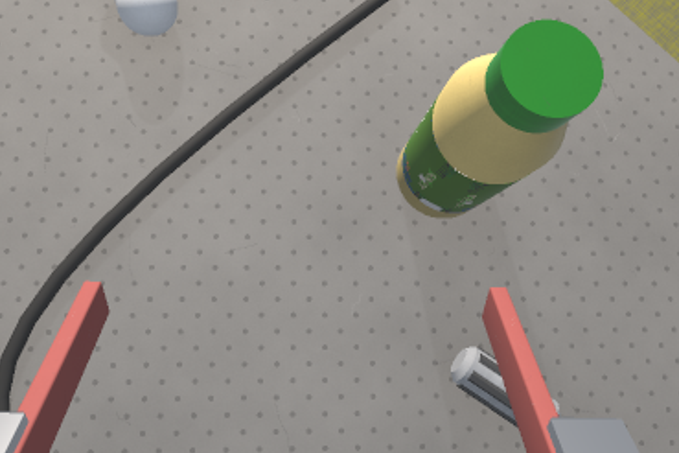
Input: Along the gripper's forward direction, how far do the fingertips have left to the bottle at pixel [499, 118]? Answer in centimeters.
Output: 4.5 cm
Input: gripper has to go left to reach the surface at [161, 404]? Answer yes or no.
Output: yes
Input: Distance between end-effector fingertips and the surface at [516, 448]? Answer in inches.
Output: 6.3 in
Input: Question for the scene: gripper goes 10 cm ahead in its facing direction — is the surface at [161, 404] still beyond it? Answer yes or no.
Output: no
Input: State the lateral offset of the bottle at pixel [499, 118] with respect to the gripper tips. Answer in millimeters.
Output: right 62 mm
